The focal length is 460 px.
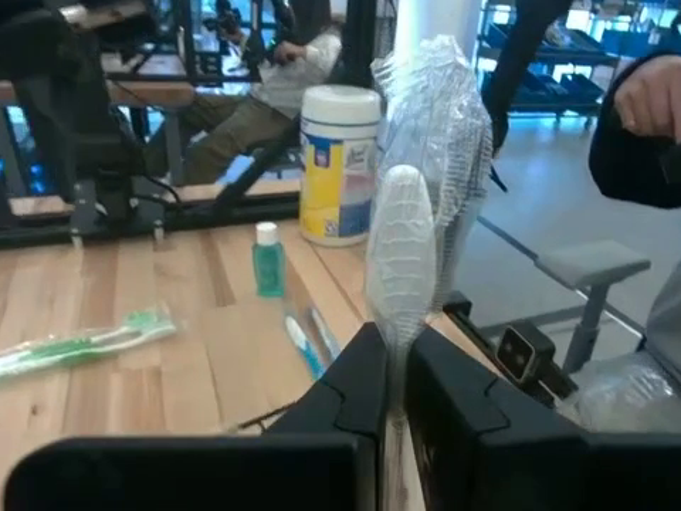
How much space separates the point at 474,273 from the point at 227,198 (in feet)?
5.85

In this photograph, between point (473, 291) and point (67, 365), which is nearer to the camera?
point (67, 365)

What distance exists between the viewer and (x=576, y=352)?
2.938 ft

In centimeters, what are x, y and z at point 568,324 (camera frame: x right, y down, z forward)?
(98.5, 29.8, 194.7)

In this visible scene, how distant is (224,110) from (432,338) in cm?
233.7

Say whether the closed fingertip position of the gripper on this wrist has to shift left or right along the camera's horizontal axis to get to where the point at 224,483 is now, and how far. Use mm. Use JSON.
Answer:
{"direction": "left", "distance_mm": 23}

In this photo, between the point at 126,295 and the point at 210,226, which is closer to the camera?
the point at 126,295

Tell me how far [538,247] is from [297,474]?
2.78 metres

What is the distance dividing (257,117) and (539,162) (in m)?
2.87

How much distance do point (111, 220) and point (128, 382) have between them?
32.0 cm

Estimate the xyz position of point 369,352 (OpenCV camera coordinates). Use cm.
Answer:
(0.5, 1.8, 8.6)

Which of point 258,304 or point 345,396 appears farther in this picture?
point 258,304

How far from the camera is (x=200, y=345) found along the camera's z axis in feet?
1.57

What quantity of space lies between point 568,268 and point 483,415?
2.766 ft

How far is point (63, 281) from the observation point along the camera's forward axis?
570 millimetres

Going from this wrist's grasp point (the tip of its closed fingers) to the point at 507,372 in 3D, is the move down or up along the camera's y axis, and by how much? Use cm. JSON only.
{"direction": "down", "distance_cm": 9.6}

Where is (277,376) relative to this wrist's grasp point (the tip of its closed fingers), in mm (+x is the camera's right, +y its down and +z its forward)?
(-74, 97, 335)

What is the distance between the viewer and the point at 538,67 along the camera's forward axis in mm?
4812

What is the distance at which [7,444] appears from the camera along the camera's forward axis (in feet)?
1.19

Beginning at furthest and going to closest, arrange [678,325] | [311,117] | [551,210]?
[551,210] > [678,325] > [311,117]

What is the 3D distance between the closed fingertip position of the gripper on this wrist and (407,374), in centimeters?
1.8

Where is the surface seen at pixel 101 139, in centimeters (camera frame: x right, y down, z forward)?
(-30.5, -14.8, 59.4)

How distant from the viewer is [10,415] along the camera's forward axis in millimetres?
389

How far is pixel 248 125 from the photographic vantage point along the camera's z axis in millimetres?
2206

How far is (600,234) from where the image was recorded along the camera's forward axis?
109.24 inches

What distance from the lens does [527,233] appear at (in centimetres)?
273.9

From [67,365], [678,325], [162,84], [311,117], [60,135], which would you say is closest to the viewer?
[60,135]
